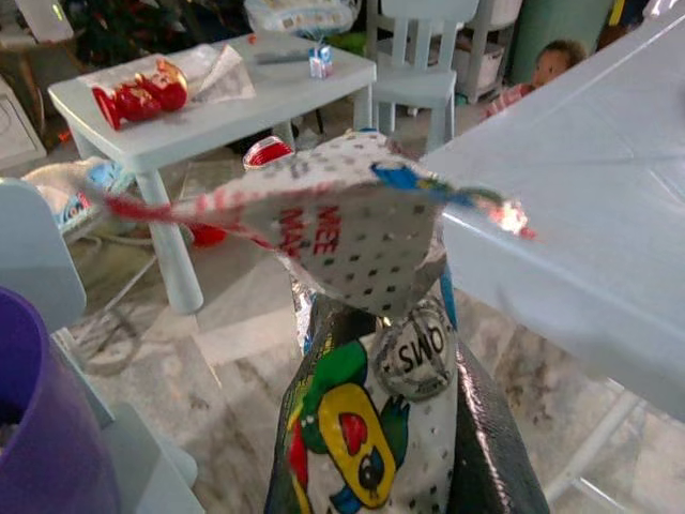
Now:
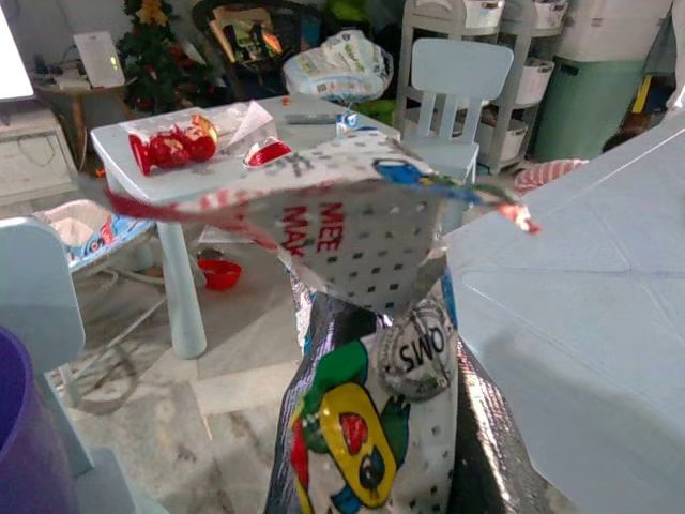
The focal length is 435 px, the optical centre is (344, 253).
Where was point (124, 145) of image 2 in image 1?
[88, 100]
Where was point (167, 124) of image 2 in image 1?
[129, 74]
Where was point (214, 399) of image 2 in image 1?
[218, 350]
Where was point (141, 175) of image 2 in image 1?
[112, 130]
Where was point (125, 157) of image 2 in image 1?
[91, 113]
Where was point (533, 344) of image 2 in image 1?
[556, 229]
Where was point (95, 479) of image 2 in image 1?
[119, 430]
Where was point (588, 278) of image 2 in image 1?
[599, 168]
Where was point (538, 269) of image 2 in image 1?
[550, 163]
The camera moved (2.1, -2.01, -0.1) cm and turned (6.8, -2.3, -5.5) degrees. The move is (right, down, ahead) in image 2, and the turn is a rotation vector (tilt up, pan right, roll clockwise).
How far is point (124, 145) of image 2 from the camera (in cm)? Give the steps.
In image 1: (88, 100)
Lens distortion: small
Corrected for the turn = (88, 100) rotated by (-6.8, 2.3, 5.5) degrees = (132, 137)
Disparity in x = 132 - 124 = 8 px, too small to triangulate
Estimated depth: about 112.4 cm
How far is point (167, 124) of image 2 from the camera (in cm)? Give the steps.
In image 1: (129, 74)
Lens distortion: small
Corrected for the turn = (129, 74) rotated by (-6.8, 2.3, 5.5) degrees = (173, 117)
Disparity in y = 117 - 124 = -7 px, too small to triangulate
Estimated depth: about 125.0 cm
